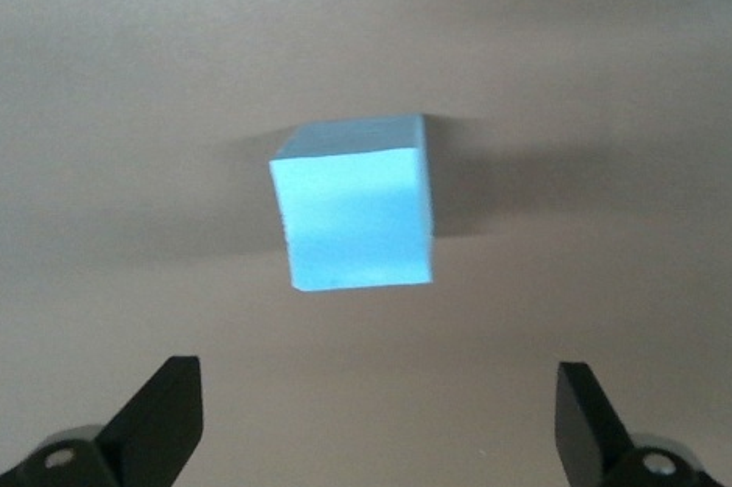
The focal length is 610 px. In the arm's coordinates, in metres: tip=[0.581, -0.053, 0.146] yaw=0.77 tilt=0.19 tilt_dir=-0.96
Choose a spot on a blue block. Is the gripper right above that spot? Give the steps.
Blue block: pixel (352, 184)
Going straight down, the gripper lands at: (399, 259)
Offset right in the image ~ -0.017 m
Offset up in the image ~ 0.032 m
Image right, in the arm's axes = (cos(yaw), sin(yaw)) = (cos(0.77), sin(0.77)) = (0.718, 0.696)
Image up, in the arm's axes = (-sin(yaw), cos(yaw)) = (-0.696, 0.718)
Move = offset right * image right + offset up * image up = -0.017 * (0.718, 0.696) + 0.032 * (-0.696, 0.718) = (-0.034, 0.011) m
Goal = tip + move = (0.581, -0.053) + (-0.034, 0.011) = (0.547, -0.042) m
Distance to move = sqrt((-0.034)**2 + 0.011**2) = 0.036 m
Lined up (within 0.02 m)? 0.036 >= 0.02, so no
